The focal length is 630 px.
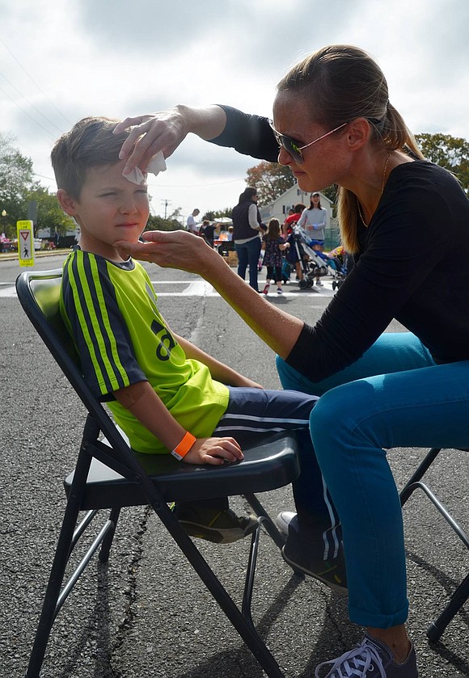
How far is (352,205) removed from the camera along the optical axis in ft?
6.51

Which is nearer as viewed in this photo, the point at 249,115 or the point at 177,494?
the point at 177,494

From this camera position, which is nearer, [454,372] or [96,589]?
[454,372]

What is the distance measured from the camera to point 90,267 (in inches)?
63.1

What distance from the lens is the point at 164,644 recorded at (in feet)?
5.61

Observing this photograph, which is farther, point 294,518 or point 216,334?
point 216,334

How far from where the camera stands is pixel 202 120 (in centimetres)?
211

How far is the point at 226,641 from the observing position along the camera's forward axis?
173 cm

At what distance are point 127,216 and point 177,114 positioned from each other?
1.29ft

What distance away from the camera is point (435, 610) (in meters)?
1.87

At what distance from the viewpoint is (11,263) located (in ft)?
81.1

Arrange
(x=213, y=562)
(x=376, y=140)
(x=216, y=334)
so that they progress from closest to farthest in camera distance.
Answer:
(x=376, y=140)
(x=213, y=562)
(x=216, y=334)

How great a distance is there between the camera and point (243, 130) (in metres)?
2.39

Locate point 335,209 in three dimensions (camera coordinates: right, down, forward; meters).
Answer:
(0.35, -0.45, 2.19)

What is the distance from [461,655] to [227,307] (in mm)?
7470

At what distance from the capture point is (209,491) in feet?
4.72

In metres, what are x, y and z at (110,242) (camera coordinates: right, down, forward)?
(-0.34, -0.27, 1.75)

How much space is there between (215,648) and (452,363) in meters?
0.98

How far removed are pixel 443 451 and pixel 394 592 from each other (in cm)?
209

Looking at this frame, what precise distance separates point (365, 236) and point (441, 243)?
44 cm

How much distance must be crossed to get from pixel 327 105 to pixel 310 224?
1040 cm

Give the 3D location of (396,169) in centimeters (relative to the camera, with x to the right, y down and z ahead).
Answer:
(42, -44, 165)

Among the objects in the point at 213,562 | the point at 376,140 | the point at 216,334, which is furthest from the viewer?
the point at 216,334
